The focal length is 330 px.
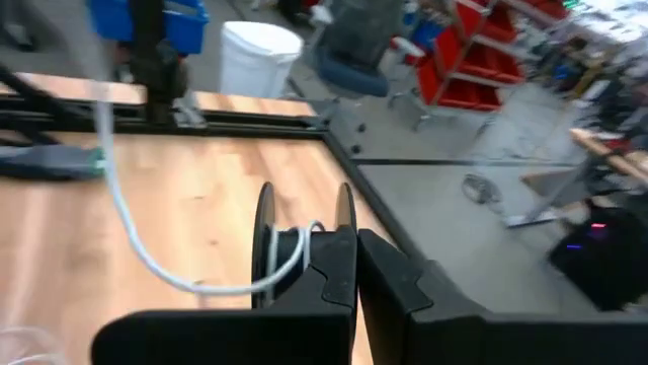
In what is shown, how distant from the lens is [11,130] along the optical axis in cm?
49.6

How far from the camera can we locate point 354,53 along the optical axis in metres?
2.305

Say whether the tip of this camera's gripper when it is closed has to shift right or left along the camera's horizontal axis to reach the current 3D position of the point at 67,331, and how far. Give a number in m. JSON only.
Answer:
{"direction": "left", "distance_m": 0.278}

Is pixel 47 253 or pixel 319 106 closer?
pixel 47 253

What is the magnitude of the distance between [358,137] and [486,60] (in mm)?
1520

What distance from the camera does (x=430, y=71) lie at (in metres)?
3.086

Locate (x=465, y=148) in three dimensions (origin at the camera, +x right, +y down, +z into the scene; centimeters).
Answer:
(139.0, -35.5, 325.7)

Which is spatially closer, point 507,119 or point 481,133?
point 481,133

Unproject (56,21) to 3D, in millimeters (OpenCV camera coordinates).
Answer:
(-1822, -1097, 2202)

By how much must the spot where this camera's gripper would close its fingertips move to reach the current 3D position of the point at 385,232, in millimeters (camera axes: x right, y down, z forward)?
(105, 75, 528)

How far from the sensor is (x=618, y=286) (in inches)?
76.72

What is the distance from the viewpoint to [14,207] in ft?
1.363

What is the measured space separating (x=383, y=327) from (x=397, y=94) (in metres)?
3.596

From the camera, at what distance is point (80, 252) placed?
401 mm

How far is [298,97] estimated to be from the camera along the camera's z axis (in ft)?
8.773

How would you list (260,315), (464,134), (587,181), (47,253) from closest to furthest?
(260,315) < (47,253) < (587,181) < (464,134)

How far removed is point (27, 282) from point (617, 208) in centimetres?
282.1

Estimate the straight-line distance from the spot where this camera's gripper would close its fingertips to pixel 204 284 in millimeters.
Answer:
378

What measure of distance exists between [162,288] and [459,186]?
8.433ft

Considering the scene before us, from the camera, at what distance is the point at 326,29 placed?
220.2 centimetres

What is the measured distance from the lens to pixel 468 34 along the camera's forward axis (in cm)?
269.8

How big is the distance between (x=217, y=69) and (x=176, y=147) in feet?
7.171

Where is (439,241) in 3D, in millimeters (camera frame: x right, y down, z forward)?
(702, 352, 2010)

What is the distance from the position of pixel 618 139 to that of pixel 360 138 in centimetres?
169.6

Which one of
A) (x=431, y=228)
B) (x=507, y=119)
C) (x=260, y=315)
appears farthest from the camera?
(x=507, y=119)

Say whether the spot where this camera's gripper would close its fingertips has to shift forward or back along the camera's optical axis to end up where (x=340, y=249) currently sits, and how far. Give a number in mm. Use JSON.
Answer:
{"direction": "back", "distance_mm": 24}

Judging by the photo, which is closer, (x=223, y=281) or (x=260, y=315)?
(x=260, y=315)
